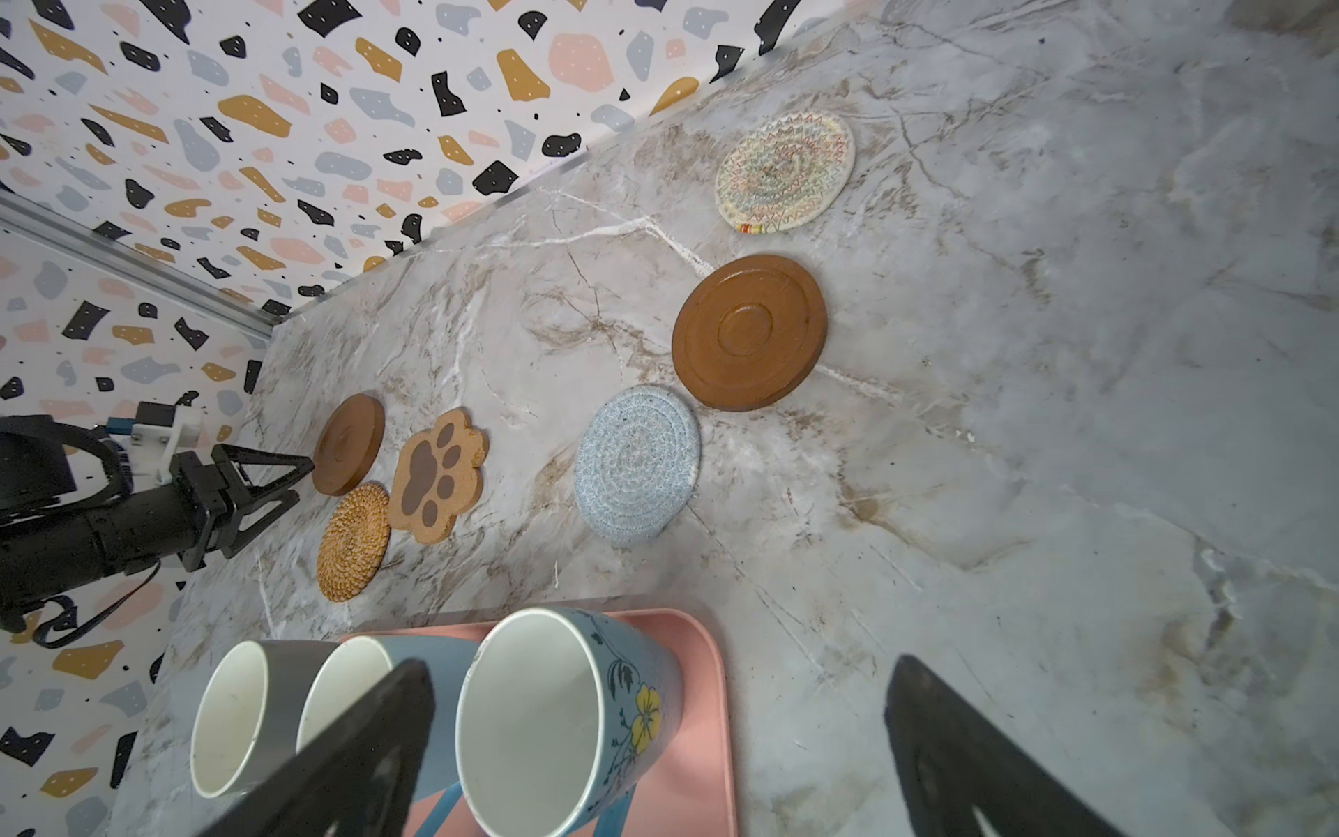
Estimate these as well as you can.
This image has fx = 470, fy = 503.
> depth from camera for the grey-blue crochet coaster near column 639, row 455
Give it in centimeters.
about 33.4 cm
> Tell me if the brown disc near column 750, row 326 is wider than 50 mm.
yep
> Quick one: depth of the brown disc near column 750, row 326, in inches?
about 12.9 in
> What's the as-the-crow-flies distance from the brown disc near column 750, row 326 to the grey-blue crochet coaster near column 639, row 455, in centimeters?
about 11.5 cm
